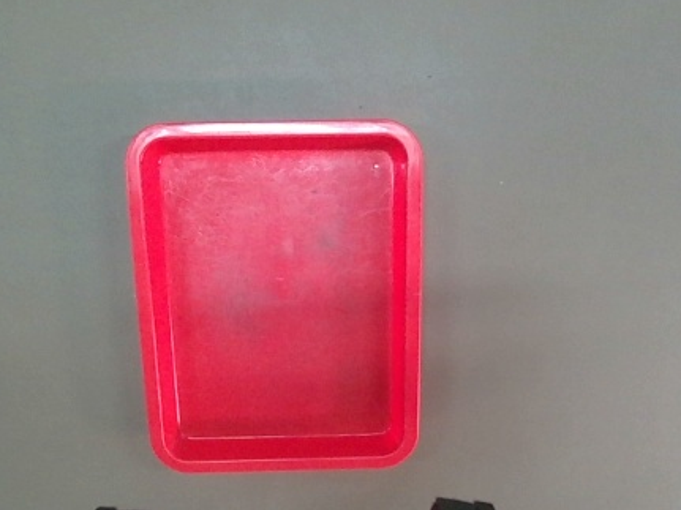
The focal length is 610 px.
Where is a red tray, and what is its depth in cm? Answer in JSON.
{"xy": [277, 245], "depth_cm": 58.8}
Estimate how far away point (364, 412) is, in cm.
62.9
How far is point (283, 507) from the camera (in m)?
0.654
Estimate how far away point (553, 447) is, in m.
0.645
